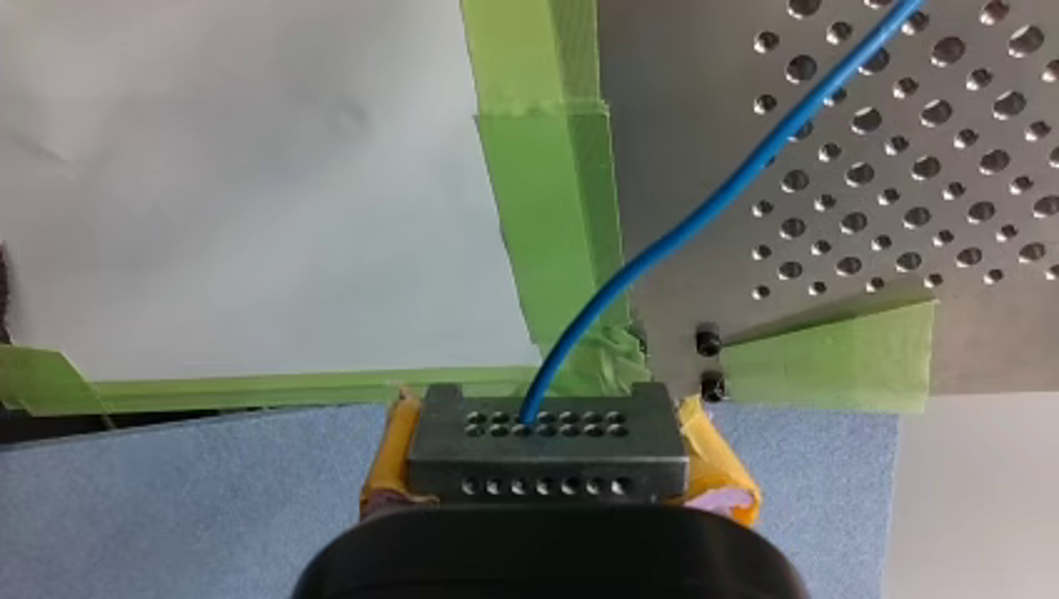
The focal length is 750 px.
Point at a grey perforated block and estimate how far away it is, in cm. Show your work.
Location: (545, 440)
Endpoints: (410, 443), (683, 443)
Span in the image = 683 - 410 = 273 px
Real span ≈ 4.2 cm
Depth = focal length * real span / span in the image = 750 * 4.2 / 273 = 11.5 cm
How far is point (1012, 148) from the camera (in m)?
0.237
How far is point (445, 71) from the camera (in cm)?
23.9
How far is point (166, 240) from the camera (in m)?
0.313
